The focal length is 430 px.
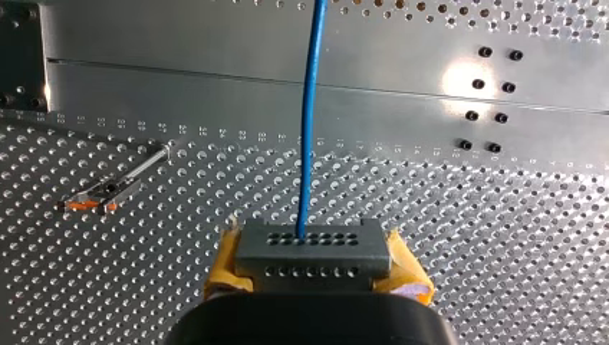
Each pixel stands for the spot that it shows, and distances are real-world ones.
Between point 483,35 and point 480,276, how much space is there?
10.17 inches

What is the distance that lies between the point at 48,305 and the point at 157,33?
1.090 ft

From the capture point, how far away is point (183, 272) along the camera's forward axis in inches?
19.07

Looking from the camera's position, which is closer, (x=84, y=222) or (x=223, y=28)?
(x=223, y=28)

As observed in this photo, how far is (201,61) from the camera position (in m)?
0.415

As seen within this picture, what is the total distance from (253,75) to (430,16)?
17.5 cm

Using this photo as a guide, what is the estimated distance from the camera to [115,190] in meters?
0.312

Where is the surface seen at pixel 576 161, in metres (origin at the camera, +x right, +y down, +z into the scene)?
(0.279, -0.024, 0.448)

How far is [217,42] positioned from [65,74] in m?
0.151

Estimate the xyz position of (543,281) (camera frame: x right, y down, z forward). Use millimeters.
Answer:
(268, 109, 490)

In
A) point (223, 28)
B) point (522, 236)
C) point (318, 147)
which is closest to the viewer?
point (223, 28)

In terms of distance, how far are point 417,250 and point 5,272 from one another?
45.8cm

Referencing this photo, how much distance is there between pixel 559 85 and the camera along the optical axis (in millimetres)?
424

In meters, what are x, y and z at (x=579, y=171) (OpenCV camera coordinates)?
(0.284, -0.013, 0.452)

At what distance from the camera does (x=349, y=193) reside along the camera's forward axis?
0.457m

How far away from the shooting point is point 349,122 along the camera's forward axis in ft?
1.425

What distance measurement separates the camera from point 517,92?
1.399 feet

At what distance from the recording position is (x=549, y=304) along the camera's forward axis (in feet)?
1.643

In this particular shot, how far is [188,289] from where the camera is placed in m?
0.491

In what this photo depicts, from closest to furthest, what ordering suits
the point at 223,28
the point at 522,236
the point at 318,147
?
1. the point at 223,28
2. the point at 318,147
3. the point at 522,236

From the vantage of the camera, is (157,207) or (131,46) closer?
(131,46)

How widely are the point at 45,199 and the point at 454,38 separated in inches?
17.53
